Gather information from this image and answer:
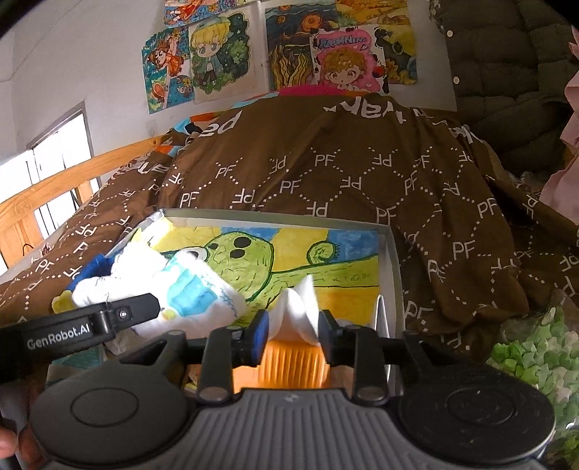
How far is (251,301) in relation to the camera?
279 millimetres

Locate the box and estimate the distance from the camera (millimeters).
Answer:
(391, 274), 270 millimeters

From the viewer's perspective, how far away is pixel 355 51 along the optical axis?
0.71 metres

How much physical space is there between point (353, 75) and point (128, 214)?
806 mm

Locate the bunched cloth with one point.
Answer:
(180, 289)

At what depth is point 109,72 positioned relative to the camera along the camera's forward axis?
2.803 feet

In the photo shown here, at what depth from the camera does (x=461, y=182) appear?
33.6 cm

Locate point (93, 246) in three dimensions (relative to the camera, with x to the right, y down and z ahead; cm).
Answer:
(-29.2, -0.7, 31.4)

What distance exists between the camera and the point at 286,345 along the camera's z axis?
0.586ft

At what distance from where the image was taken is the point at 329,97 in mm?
502

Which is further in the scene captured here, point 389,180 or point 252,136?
point 252,136

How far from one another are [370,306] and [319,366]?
4.29 inches

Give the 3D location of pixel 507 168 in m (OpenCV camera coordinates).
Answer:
(0.464, -0.179, 0.420)

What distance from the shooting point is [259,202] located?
399mm

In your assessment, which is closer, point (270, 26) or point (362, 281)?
point (362, 281)

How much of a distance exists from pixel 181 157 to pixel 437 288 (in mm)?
492

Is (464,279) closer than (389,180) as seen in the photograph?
Yes

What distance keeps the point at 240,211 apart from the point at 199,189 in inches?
4.32

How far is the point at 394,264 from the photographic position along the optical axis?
270 mm
